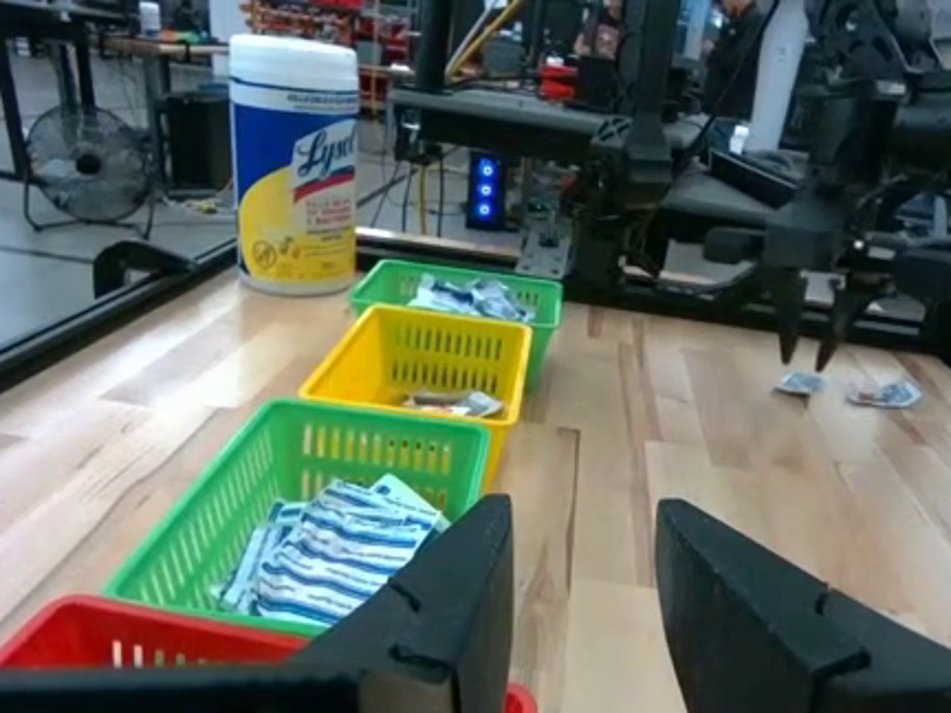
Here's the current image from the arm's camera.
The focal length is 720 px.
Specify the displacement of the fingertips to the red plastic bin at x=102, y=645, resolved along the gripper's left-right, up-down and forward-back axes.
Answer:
149 millimeters left; 98 millimeters down; 93 millimeters forward
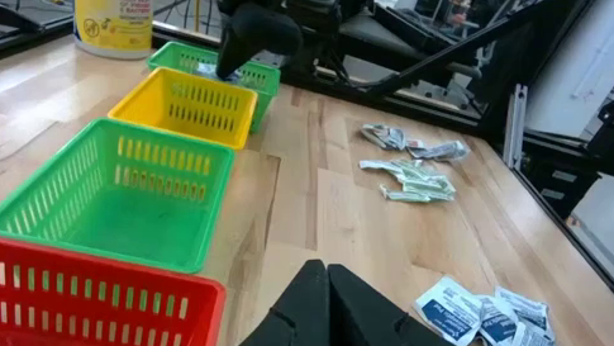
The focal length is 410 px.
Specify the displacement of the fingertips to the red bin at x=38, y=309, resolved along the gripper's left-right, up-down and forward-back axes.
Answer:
152 millimeters left; 74 millimeters down; 96 millimeters forward
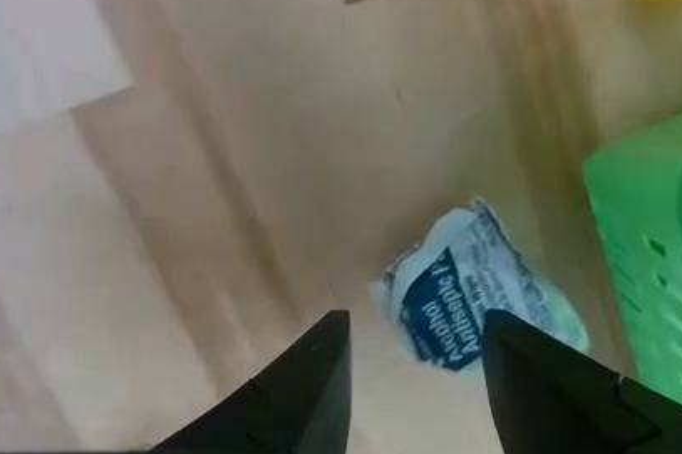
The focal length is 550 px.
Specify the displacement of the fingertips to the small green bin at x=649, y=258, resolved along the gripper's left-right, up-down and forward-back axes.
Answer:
36 millimeters right; 21 millimeters up; 8 millimeters back
